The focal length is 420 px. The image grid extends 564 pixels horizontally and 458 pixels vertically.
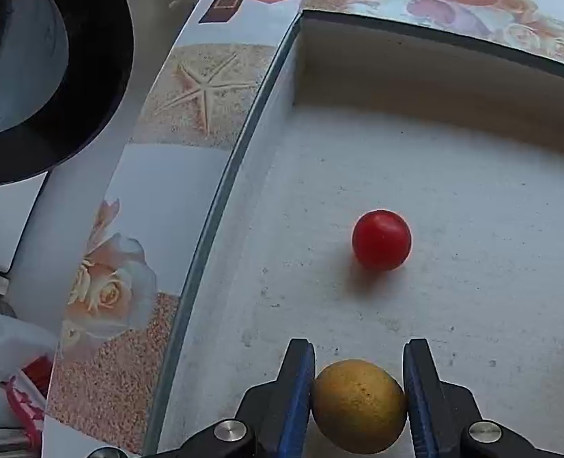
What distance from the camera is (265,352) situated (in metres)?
0.140

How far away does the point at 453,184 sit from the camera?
0.153 m

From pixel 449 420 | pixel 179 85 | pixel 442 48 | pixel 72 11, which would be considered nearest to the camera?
pixel 449 420

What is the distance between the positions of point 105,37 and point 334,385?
473 millimetres

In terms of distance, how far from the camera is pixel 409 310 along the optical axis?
13.7 cm

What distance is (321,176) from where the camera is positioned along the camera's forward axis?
16.3cm

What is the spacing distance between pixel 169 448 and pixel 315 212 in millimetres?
98

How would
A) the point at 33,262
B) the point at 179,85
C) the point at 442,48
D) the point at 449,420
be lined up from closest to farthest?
the point at 449,420, the point at 442,48, the point at 179,85, the point at 33,262

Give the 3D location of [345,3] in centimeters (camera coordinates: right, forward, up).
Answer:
(3.0, 20.4, 12.2)

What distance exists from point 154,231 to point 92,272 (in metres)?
0.033

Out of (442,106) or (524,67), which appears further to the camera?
(442,106)

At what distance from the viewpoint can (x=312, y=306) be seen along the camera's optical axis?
0.472 feet

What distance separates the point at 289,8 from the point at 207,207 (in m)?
0.120

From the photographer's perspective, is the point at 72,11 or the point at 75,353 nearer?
the point at 75,353

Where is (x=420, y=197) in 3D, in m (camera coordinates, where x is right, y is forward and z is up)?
(0.052, 0.153, 0.012)

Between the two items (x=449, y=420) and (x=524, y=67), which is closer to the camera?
(x=449, y=420)

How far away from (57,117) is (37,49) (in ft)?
0.363

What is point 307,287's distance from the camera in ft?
0.481

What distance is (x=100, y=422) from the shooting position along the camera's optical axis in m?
0.142

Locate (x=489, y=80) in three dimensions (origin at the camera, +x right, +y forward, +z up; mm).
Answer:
(85, 153, 64)

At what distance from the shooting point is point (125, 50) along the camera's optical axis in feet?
1.460

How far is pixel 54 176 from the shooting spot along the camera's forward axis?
86.9cm

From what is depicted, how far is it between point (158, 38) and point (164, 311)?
3.499 ft
